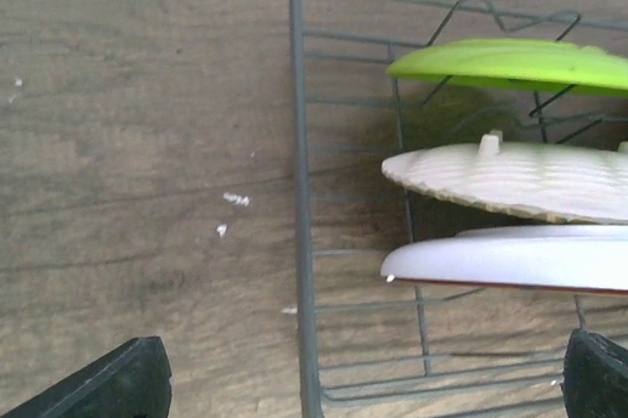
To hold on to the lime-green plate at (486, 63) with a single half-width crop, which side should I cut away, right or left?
left
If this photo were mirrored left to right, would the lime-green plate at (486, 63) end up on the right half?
no
